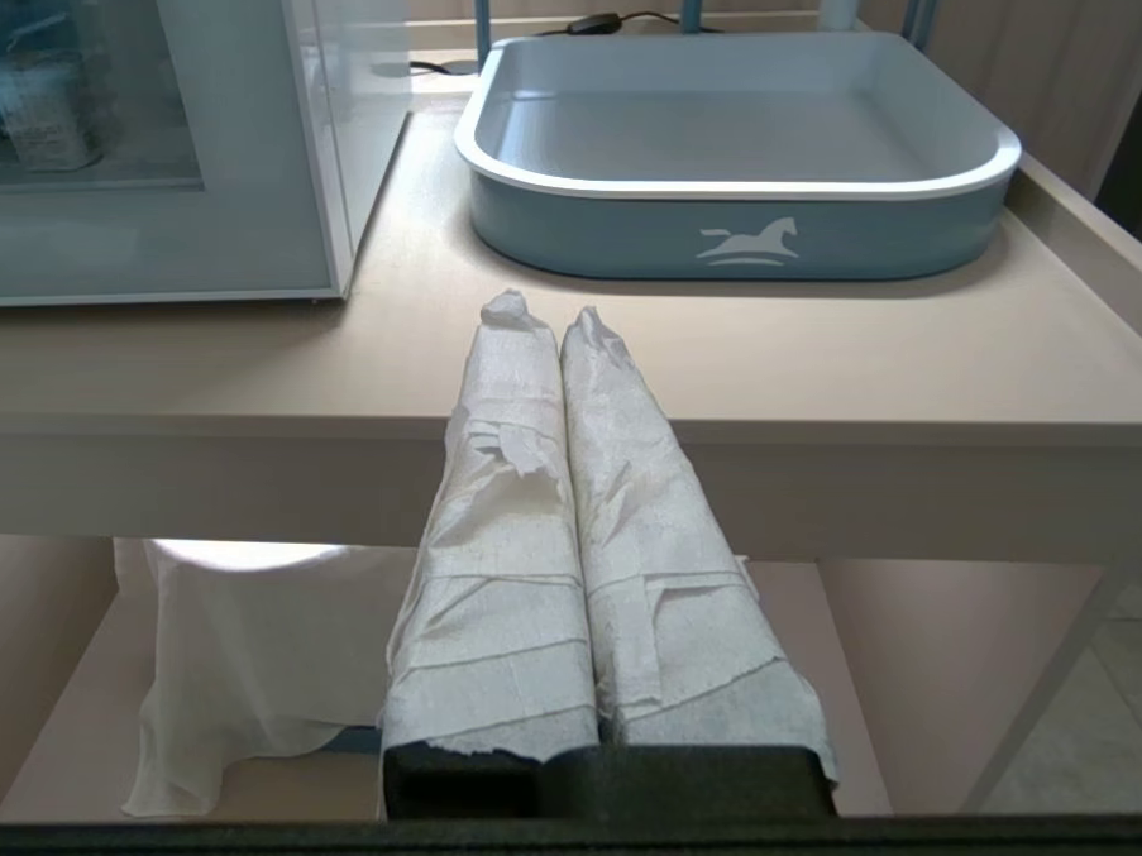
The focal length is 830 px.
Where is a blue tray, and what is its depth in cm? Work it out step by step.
Position in the image: (736, 216)
Opposite edges: (460, 155), (1019, 155)
Apparent span = 1019 − 460 = 559 px
True span ≈ 33.1 cm
Depth = focal length × true span ÷ apparent span = 830 × 33.1 ÷ 559 = 49.1 cm
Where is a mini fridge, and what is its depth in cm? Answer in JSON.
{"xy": [331, 85], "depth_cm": 44.2}
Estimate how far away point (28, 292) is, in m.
0.475
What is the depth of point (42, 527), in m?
0.489
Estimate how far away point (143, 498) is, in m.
0.462
